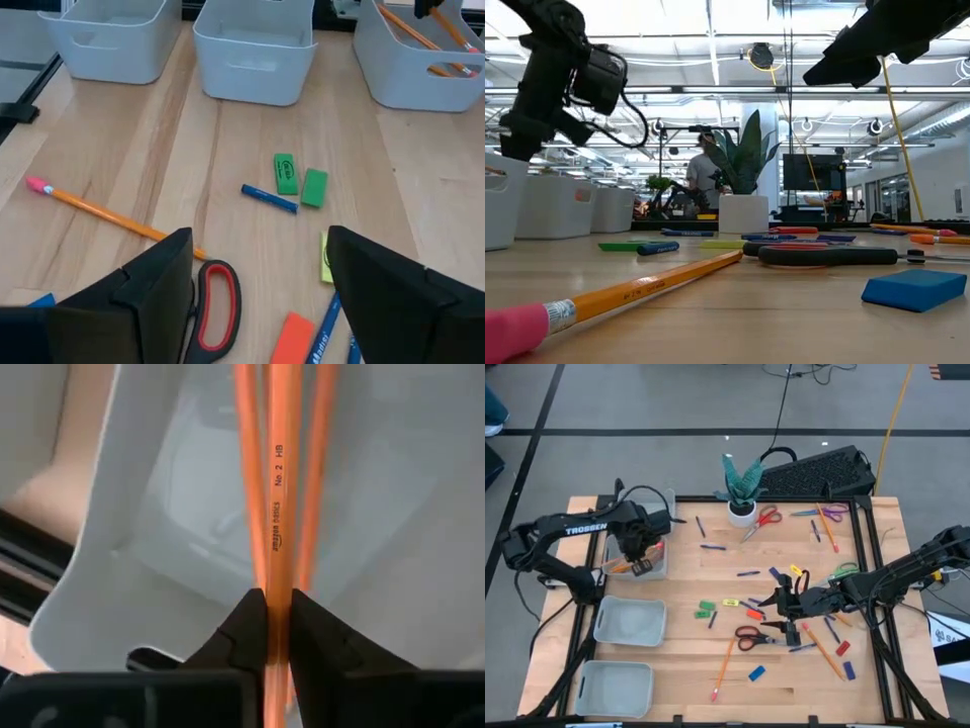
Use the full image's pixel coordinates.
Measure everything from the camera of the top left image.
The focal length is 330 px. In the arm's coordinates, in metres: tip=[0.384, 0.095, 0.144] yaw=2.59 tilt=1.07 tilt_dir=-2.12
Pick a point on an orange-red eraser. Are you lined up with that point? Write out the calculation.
Orange-red eraser: at (292, 339)
Going straight down, the gripper lands at: (243, 355)
Offset right in the picture: about 0.035 m
Offset up in the picture: about 0.010 m
Picture right, in the arm's axes = (cos(yaw), sin(yaw)) = (cos(2.59), sin(2.59)) = (-0.852, 0.524)
Picture up, in the arm's axes = (-sin(yaw), cos(yaw)) = (-0.524, -0.852)
Move = offset right * picture right + offset up * picture up = 0.035 * (-0.852, 0.524) + 0.010 * (-0.524, -0.852) = (-0.035, 0.010) m
New position = tip + move = (0.384, 0.095) + (-0.035, 0.010) = (0.349, 0.105) m
Length of the move = sqrt((-0.035)^2 + 0.010^2) = 0.036 m
Lined up (within 0.02 m)? 0.036 >= 0.02, so no
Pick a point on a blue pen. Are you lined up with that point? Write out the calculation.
Blue pen: at (269, 198)
Going straight down, the gripper lands at: (243, 355)
Offset right in the picture: about 0.027 m
Offset up in the picture: about 0.132 m
Picture right, in the arm's axes = (cos(yaw), sin(yaw)) = (cos(2.59), sin(2.59)) = (-0.852, 0.524)
Picture up, in the arm's axes = (-sin(yaw), cos(yaw)) = (-0.524, -0.852)
Move = offset right * picture right + offset up * picture up = 0.027 * (-0.852, 0.524) + 0.132 * (-0.524, -0.852) = (-0.092, -0.098) m
New position = tip + move = (0.384, 0.095) + (-0.092, -0.098) = (0.292, -0.003) m
Length of the move = sqrt((-0.092)^2 + (-0.098)^2) = 0.134 m
Lined up (within 0.02 m)? 0.134 >= 0.02, so no
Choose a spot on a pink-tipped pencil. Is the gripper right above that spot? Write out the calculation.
Pink-tipped pencil: at (110, 214)
Going straight down, the gripper lands at: (243, 355)
Offset right in the picture: about -0.116 m
Offset up in the picture: about 0.110 m
Picture right, in the arm's axes = (cos(yaw), sin(yaw)) = (cos(2.59), sin(2.59)) = (-0.852, 0.524)
Picture up, in the arm's axes = (-sin(yaw), cos(yaw)) = (-0.524, -0.852)
Move = offset right * picture right + offset up * picture up = -0.116 * (-0.852, 0.524) + 0.110 * (-0.524, -0.852) = (0.041, -0.155) m
New position = tip + move = (0.384, 0.095) + (0.041, -0.155) = (0.425, -0.060) m
Length of the move = sqrt(0.041^2 + (-0.155)^2) = 0.160 m
Lined up (within 0.02 m)? 0.160 >= 0.02, so no
